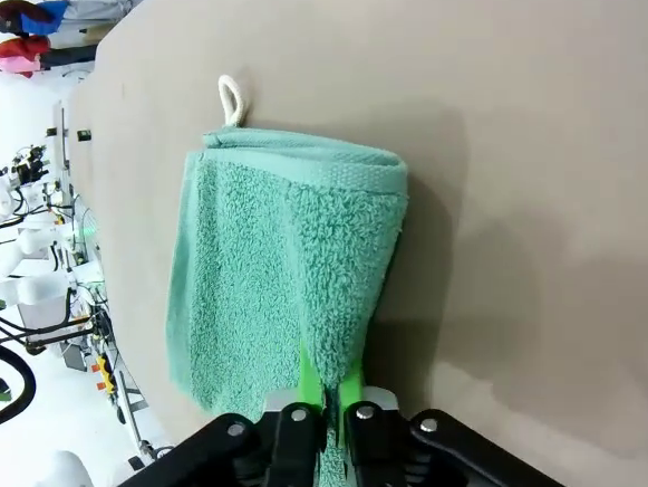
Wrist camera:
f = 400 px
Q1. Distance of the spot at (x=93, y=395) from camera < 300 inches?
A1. yes

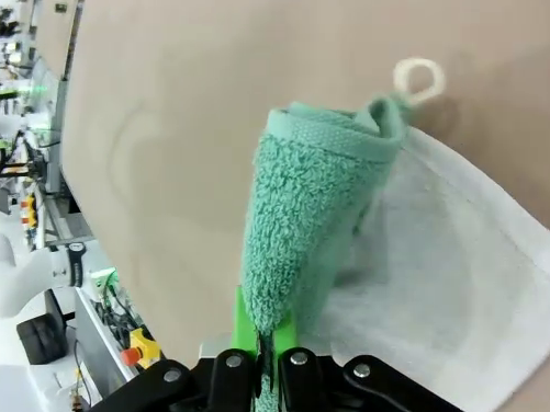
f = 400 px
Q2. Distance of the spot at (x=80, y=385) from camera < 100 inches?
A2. yes

